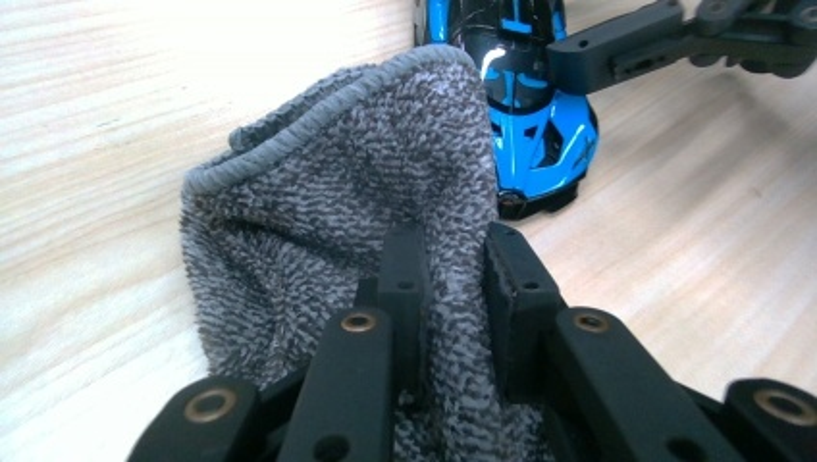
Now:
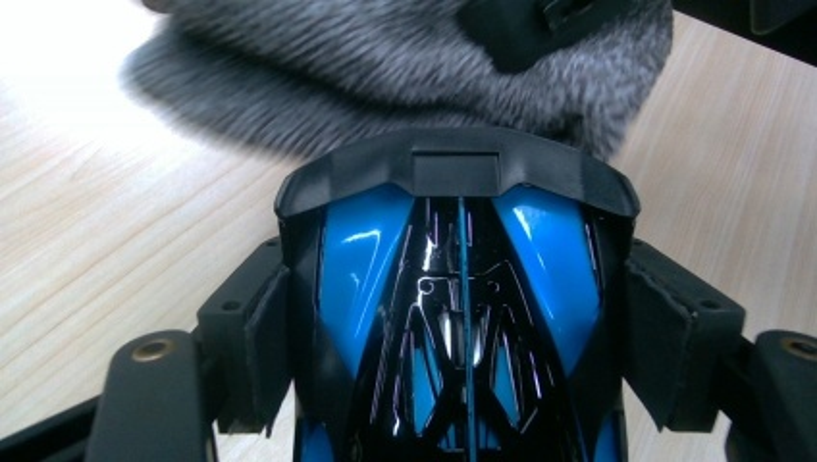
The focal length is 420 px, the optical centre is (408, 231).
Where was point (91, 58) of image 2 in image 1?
out of view
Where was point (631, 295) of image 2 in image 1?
on the gripper
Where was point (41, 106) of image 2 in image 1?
out of view
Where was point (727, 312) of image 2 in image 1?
on the gripper
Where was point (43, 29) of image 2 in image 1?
out of view
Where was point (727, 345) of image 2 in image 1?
on the gripper
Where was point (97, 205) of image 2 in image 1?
out of view
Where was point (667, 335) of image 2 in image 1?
on the gripper
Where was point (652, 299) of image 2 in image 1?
on the gripper
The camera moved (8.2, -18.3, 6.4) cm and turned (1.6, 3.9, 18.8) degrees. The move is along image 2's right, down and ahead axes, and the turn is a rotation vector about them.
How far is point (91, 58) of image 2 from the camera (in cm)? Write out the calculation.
Match in image 1: out of view, so can't triangulate
Depth by eye ≈ 25.2 cm
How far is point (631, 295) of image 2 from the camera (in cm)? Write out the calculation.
Match in image 1: it moves with the camera, so can't triangulate
Depth by eye ≈ 7.6 cm
